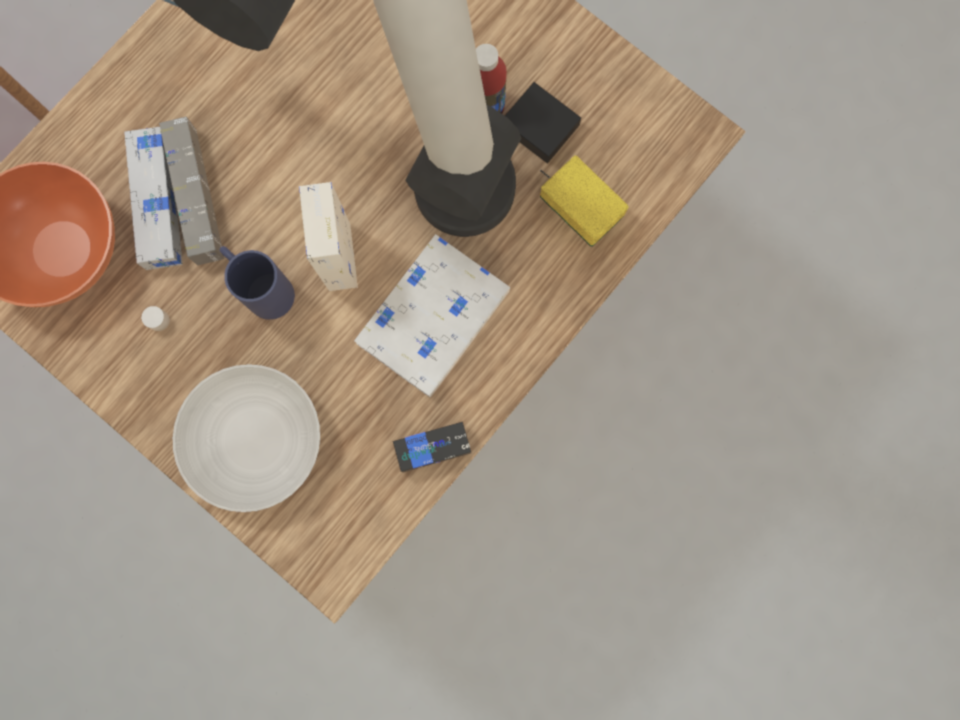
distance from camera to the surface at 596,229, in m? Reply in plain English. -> About 1.26m from the camera.
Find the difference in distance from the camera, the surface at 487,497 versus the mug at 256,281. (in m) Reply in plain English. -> Close to 0.72m.
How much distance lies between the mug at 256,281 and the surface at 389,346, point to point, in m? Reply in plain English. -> Best guess: 0.21m.
